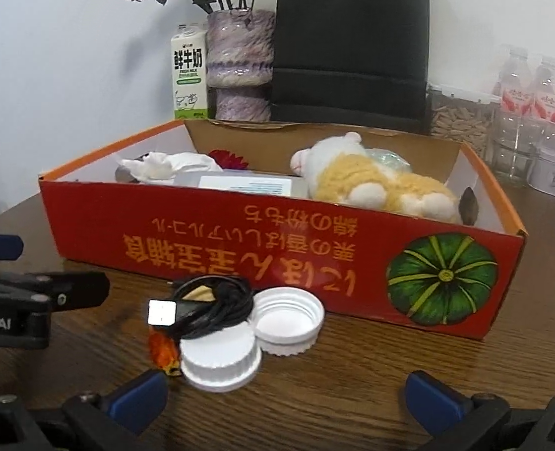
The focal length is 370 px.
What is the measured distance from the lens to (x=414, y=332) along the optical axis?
0.198 m

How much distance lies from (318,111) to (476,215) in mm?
409

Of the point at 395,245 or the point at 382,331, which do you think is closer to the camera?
the point at 395,245

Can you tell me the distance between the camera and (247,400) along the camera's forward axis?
0.158m

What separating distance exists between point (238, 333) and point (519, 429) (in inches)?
5.32

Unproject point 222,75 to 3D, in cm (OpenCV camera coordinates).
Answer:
(-9.8, -27.4, 62.6)

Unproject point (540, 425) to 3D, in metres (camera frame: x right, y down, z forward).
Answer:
(0.061, 0.043, 0.059)

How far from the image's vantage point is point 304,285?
8.28 inches

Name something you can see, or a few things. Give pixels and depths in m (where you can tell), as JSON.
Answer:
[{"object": "red cardboard box", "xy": [282, 250], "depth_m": 0.203}, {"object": "coiled black USB cable", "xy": [208, 305]}, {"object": "plush sheep", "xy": [367, 178], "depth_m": 0.227}]

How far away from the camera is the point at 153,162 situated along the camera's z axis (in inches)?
11.64

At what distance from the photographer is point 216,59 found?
2.041ft

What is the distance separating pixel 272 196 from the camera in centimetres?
18.9

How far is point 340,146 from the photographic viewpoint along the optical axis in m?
0.282

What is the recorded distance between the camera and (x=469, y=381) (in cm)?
16.1

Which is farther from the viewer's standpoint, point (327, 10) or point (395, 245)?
point (327, 10)

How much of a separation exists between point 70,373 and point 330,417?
14.0 cm

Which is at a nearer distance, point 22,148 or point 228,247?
point 228,247

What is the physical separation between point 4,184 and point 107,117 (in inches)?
33.13
